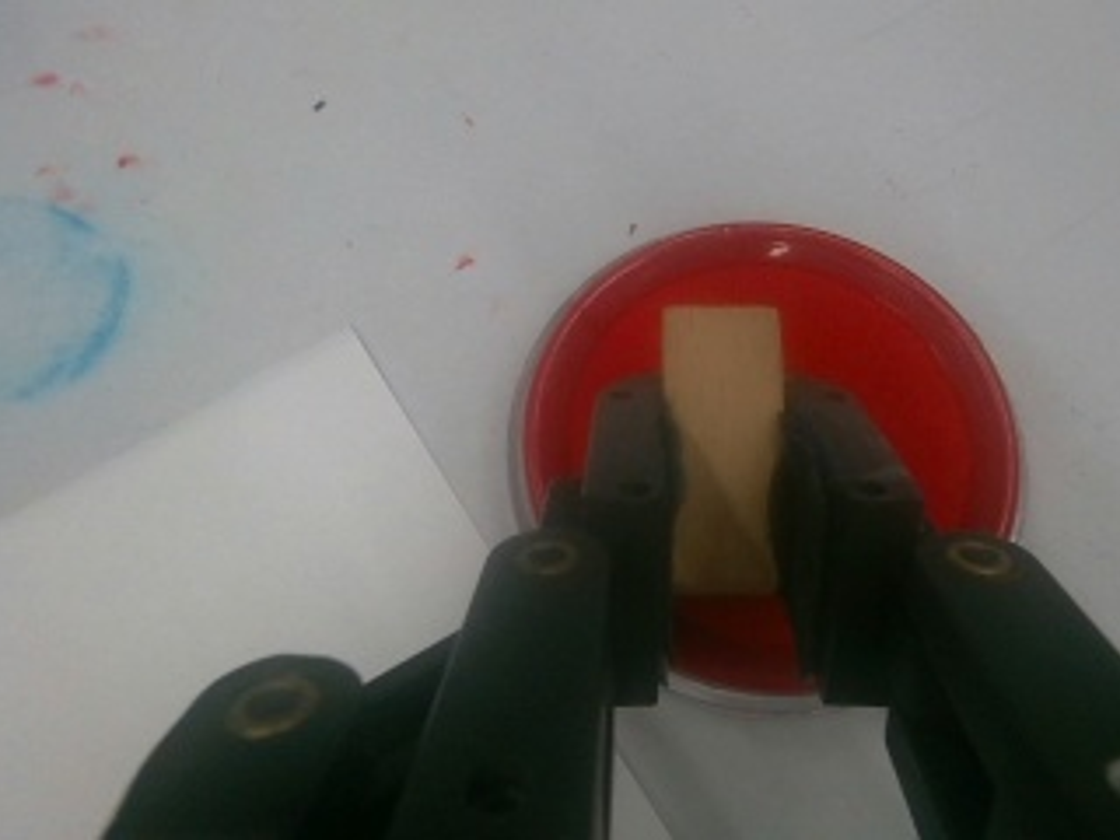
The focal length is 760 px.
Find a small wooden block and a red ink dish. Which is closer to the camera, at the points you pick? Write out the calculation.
Small wooden block: pixel (722, 341), depth ~ 9.6 cm
Red ink dish: pixel (876, 337), depth ~ 12.5 cm
Depths: 9.6 < 12.5
Closer: small wooden block
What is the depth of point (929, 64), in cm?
16.5
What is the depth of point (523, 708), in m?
0.055
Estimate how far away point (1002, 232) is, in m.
0.150
